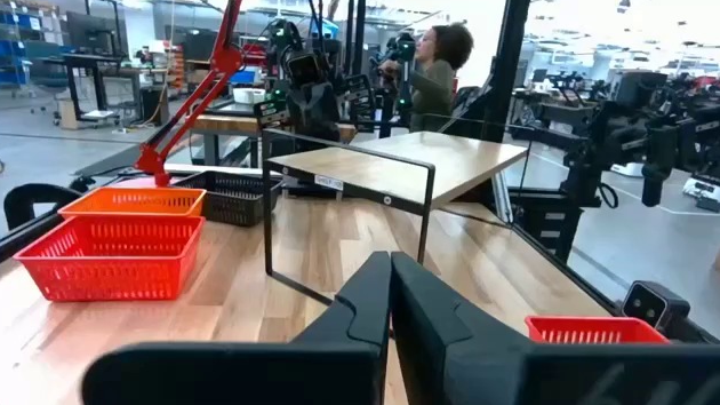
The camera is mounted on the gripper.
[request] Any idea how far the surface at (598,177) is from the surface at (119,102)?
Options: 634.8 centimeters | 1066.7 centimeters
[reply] 634.8 centimeters
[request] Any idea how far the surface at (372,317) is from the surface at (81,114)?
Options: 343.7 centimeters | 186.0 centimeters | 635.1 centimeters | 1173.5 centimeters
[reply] 635.1 centimeters
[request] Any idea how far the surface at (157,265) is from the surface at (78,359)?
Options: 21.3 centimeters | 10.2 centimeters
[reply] 10.2 centimeters
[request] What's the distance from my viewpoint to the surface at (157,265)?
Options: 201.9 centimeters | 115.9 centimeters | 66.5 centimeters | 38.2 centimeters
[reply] 38.2 centimeters
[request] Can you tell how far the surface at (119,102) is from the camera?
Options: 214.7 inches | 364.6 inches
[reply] 214.7 inches
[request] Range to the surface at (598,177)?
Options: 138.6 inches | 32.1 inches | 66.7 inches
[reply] 32.1 inches
